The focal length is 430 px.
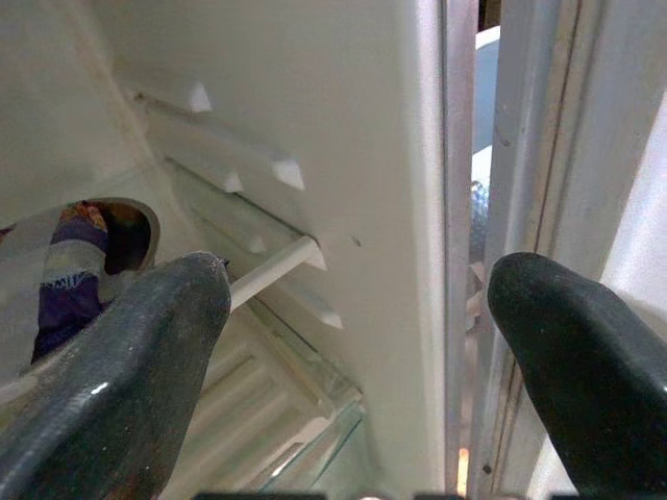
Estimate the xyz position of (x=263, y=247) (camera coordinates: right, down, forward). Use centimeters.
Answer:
(-6.0, -0.1, 33.5)

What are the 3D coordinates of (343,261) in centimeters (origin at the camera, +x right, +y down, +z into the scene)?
(0.2, 0.8, 25.6)

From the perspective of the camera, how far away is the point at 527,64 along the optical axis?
12.6 cm

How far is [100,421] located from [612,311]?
7.5cm

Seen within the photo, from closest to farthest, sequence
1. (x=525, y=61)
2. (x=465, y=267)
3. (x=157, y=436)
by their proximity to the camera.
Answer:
(x=157, y=436)
(x=525, y=61)
(x=465, y=267)

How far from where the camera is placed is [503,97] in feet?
0.449

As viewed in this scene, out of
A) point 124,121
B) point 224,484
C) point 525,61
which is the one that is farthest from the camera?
point 124,121

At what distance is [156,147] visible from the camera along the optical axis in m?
0.391

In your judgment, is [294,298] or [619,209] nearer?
[619,209]

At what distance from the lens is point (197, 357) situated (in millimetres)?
82

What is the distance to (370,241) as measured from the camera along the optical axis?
22.3 cm

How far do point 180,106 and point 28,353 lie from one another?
18.4cm

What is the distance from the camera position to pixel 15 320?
0.211 metres

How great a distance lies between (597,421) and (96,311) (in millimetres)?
222

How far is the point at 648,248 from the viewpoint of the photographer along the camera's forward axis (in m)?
0.133

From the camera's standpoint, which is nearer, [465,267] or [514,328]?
[514,328]

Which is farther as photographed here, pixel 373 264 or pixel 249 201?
pixel 249 201

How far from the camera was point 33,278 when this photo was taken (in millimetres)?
233

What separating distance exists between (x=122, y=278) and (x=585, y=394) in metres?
0.231

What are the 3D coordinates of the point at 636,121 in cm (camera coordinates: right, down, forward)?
(8.1, -3.5, 11.5)

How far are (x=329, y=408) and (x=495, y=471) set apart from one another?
0.454ft

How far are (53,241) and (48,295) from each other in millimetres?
52

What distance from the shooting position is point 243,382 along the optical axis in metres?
0.384
